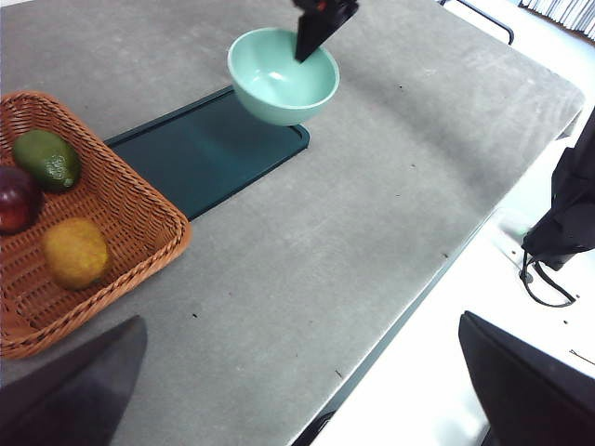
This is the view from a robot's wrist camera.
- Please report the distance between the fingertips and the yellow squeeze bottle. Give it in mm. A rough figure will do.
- I don't see any yellow squeeze bottle in this image.
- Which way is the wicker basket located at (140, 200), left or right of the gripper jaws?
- left
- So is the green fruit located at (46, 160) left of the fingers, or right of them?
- left
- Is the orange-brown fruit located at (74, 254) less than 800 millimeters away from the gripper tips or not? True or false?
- true
